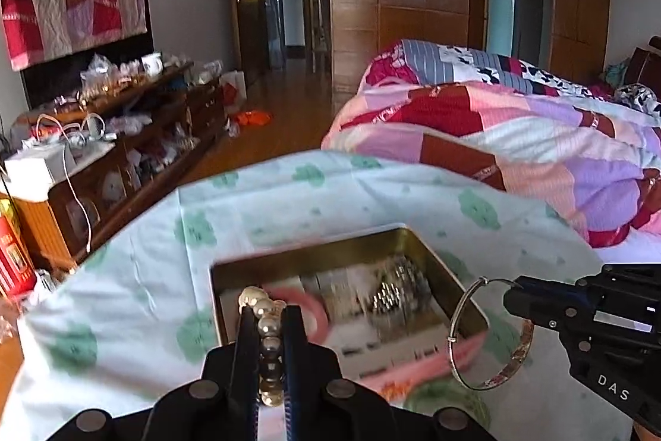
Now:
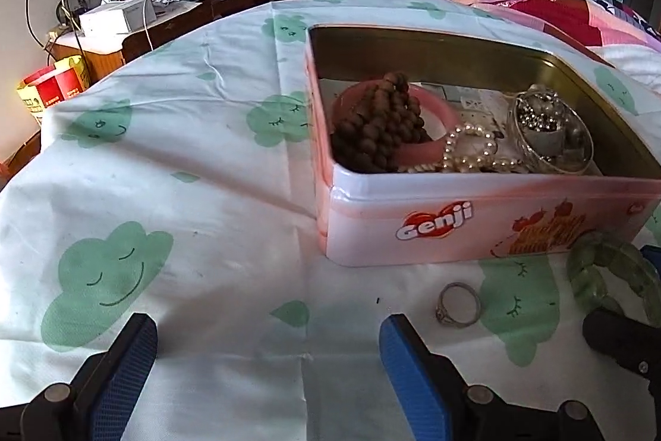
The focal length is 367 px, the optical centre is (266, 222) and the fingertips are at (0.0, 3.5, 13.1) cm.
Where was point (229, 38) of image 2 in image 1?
[150, 247]
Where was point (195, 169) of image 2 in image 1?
[152, 387]
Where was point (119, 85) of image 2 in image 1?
[76, 306]
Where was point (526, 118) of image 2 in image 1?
[382, 294]
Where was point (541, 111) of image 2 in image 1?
[393, 285]
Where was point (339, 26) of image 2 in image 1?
[231, 261]
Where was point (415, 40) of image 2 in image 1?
[290, 255]
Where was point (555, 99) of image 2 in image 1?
[407, 267]
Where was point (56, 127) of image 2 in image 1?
[44, 353]
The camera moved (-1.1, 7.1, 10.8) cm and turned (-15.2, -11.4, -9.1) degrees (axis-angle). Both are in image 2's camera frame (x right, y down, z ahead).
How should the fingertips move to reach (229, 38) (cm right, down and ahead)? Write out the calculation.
Same point in image 1: (150, 247)
Lens distortion: too large to triangulate
Depth ≈ 29.6 cm
Right of the camera ≈ -3.3 cm
Down from the camera ≈ -16.3 cm
From the fingertips = (right, down, depth) − fingertips = (-3.3, -16.3, 29.6) − (0.0, 3.5, 13.1) = (-3.3, -19.8, 16.5) cm
Between the fingers? no
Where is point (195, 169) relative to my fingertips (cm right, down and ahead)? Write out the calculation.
Same point in image 1: (152, 387)
Lens distortion: too large to triangulate
Depth ≈ 18.0 cm
Right of the camera = (x − centre x) × depth ÷ focal length = (195 − 266) × 18.0 ÷ 367 = -3.5 cm
Down from the camera = (y − centre y) × depth ÷ focal length = (169 − 222) × 18.0 ÷ 367 = -2.6 cm
From the fingertips = (right, down, depth) − fingertips = (-3.5, -2.6, 18.0) − (0.0, 3.5, 13.1) = (-3.5, -6.1, 4.9) cm
Between the fingers? no
